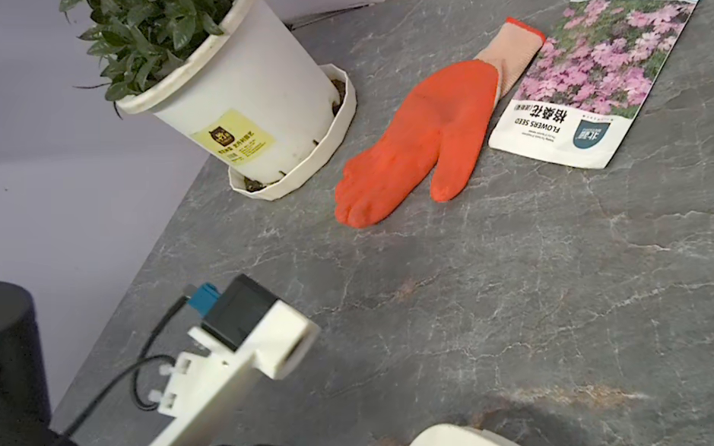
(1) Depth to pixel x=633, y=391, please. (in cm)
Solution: 23.3 centimetres
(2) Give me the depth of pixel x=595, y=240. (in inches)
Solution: 11.4 inches
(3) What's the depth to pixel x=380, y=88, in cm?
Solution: 55.0 centimetres
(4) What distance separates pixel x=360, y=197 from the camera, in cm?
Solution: 43.3 centimetres
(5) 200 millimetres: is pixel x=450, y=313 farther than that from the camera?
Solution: yes
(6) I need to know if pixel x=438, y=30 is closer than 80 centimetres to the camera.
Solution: yes
